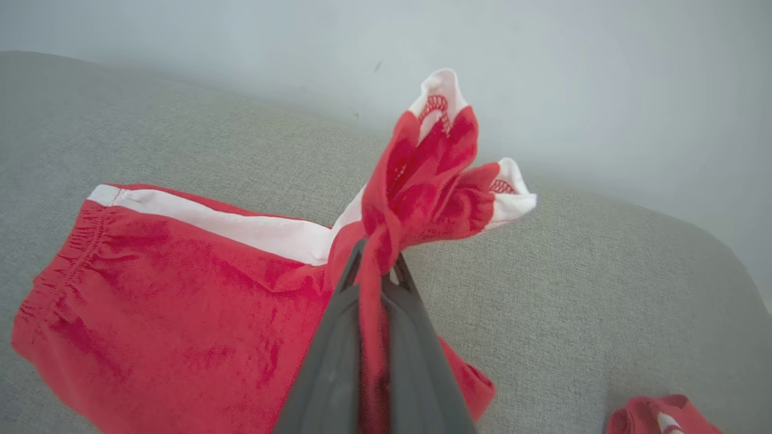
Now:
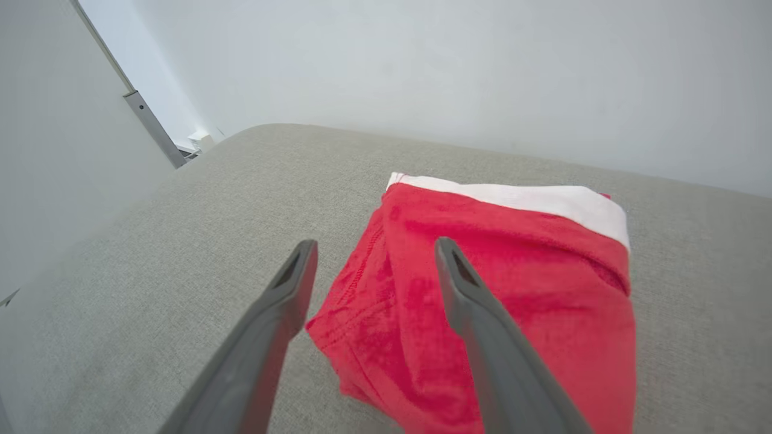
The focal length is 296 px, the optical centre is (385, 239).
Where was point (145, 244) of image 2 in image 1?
out of view
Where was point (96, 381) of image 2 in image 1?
out of view
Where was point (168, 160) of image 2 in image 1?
out of view
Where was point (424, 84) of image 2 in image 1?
[202, 17]
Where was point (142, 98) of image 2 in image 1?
out of view
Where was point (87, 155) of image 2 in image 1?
out of view
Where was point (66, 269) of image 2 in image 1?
out of view
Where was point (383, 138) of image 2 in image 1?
[127, 91]
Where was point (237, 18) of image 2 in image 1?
out of view
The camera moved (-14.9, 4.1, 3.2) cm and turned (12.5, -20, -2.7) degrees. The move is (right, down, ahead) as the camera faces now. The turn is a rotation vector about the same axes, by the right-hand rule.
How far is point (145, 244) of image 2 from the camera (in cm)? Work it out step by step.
In image 1: out of view, so can't triangulate
Depth by eye ≈ 33.1 cm
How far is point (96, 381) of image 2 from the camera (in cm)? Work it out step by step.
In image 1: out of view, so can't triangulate
Depth by eye ≈ 22.9 cm
